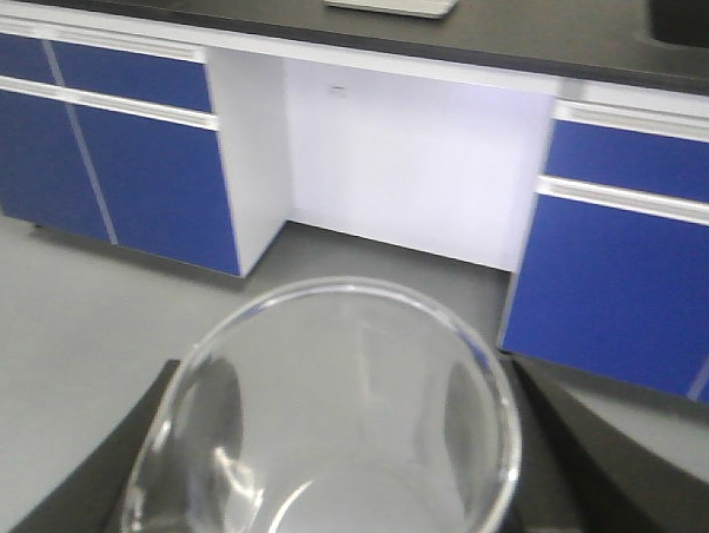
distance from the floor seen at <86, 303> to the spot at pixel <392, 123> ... 0.9 m
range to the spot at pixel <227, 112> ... 1.2 m
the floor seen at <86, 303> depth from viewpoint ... 1.5 m
